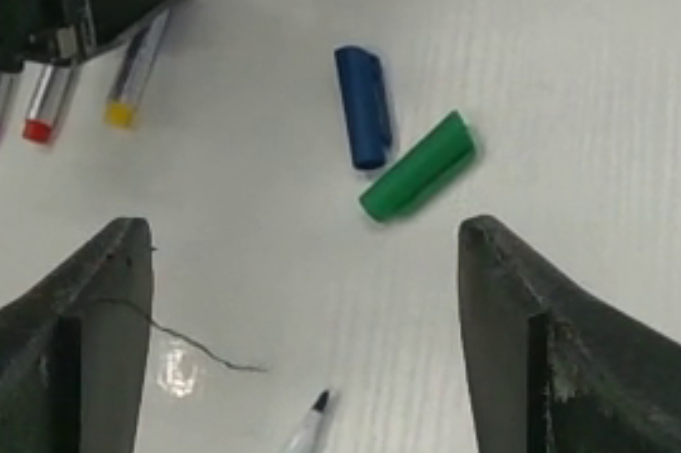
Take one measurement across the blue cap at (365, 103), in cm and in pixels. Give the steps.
Real span ≈ 4.2 cm
Edges: (356, 47), (376, 169)
Span in the image = sqrt((376 - 356)^2 + (169 - 47)^2) = 124 px
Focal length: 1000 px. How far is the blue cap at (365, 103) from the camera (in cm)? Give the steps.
Distance from the camera = focal length * real span / span in the image = 1000 * 4.2 / 124 = 33.9 cm
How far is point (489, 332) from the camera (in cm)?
12.1
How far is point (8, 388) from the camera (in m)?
0.084
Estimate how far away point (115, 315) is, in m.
0.118
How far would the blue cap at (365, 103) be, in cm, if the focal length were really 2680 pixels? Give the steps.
Distance from the camera = focal length * real span / span in the image = 2680 * 4.2 / 124 = 90.8 cm
